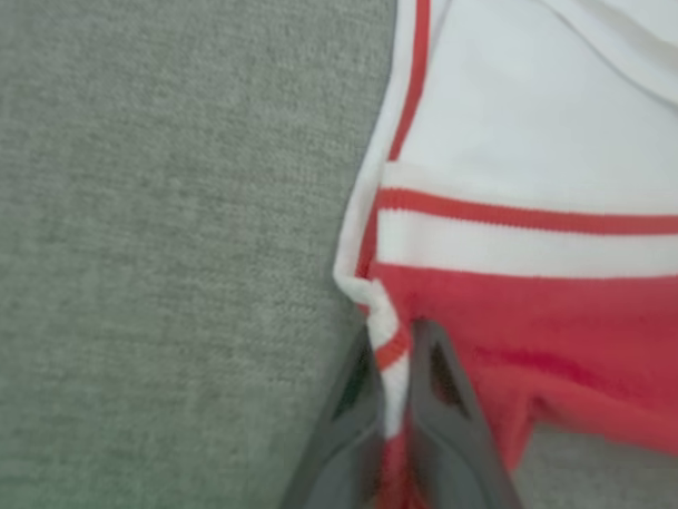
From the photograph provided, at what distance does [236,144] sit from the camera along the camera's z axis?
0.107 metres

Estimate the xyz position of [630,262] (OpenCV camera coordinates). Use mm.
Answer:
(62, 1, 109)

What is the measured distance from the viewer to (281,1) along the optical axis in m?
0.122

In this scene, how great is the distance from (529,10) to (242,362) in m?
0.109

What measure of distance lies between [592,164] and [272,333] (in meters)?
0.081

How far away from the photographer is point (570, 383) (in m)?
0.098

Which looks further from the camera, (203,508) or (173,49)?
(173,49)

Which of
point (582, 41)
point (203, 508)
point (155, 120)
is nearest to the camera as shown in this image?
point (203, 508)

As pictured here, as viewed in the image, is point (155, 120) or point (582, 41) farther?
point (582, 41)

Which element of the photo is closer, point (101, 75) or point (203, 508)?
point (203, 508)

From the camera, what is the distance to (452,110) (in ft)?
0.389

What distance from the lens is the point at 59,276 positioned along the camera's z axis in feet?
0.304

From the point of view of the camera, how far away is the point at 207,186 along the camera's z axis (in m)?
0.103

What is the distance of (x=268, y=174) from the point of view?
0.106 meters

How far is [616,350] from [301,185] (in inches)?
2.81

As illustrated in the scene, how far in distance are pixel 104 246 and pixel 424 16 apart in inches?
3.42

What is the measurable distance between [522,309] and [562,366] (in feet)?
0.047

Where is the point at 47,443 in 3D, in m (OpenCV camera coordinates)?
(-0.045, 0.029, 0.084)

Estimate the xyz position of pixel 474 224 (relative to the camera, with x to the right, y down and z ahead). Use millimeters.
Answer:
(28, -6, 107)

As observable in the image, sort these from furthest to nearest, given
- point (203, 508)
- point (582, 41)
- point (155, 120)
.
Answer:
point (582, 41) → point (155, 120) → point (203, 508)

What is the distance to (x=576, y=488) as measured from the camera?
95 mm

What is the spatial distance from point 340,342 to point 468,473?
0.037 meters

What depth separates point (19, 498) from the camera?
0.080m
